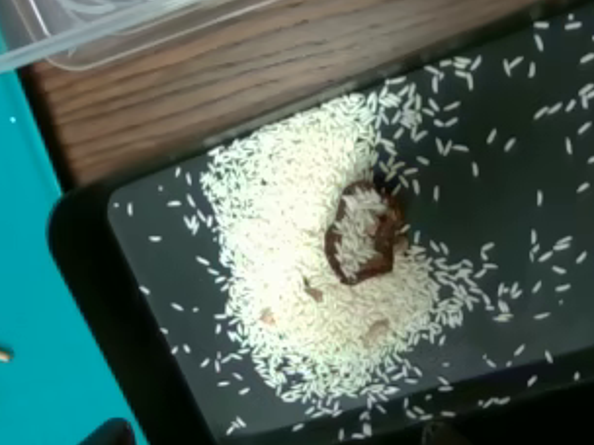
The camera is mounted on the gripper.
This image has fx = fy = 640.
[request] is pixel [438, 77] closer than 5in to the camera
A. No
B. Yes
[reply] A
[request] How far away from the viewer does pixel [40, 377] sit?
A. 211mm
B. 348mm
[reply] B
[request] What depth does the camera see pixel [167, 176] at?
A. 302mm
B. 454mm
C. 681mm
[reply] A
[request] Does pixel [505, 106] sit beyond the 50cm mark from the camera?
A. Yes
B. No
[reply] B
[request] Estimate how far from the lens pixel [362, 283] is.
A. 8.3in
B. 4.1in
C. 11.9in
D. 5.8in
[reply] C
